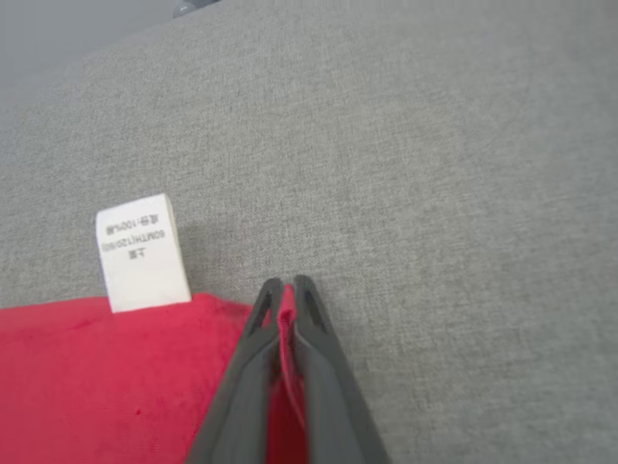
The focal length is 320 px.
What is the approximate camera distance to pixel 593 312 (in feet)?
0.277

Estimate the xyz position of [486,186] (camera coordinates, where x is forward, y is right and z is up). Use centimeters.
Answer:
(10.4, 5.5, 1.4)

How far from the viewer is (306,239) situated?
4.20 inches

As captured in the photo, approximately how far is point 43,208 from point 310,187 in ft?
0.423

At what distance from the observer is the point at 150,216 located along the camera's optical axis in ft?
0.298

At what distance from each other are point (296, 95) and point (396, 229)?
0.073m

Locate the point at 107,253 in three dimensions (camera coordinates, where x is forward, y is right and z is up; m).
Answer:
(0.091, -0.061, -0.006)

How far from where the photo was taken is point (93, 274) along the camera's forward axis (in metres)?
0.117

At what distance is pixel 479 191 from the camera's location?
0.103 metres

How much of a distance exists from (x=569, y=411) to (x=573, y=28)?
0.132m

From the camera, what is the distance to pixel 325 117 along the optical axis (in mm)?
128

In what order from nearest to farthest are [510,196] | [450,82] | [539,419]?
[539,419] → [510,196] → [450,82]

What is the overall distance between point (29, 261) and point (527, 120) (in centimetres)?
20.1

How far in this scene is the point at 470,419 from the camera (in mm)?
79

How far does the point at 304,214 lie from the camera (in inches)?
4.36

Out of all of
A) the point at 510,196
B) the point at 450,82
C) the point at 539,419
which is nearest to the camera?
the point at 539,419

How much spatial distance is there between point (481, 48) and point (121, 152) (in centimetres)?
15.7

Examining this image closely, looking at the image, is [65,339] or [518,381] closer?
[518,381]

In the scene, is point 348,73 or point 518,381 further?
point 348,73

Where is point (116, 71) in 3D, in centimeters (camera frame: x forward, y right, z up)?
(18.4, -11.3, 9.4)

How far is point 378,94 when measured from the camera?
0.128 metres

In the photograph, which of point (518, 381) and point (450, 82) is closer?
point (518, 381)

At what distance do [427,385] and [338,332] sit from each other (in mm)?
27
